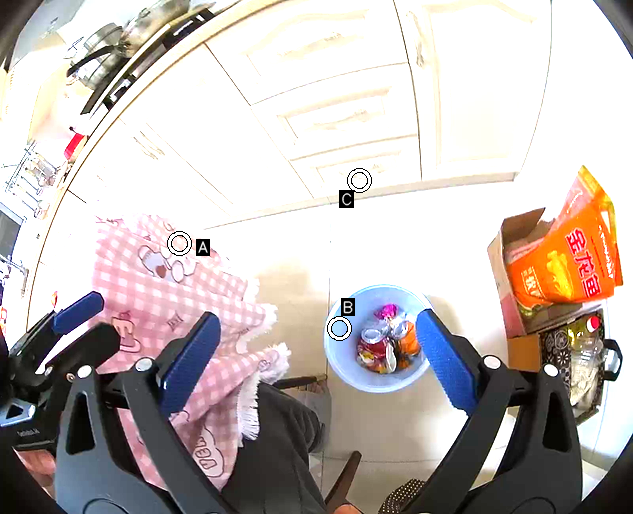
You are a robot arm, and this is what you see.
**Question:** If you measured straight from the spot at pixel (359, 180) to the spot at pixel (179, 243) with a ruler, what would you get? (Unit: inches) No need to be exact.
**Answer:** It's about 24 in.

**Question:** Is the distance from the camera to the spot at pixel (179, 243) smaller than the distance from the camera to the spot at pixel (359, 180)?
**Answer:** yes

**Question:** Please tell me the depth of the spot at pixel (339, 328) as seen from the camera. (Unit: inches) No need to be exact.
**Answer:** Depth: 22 in.

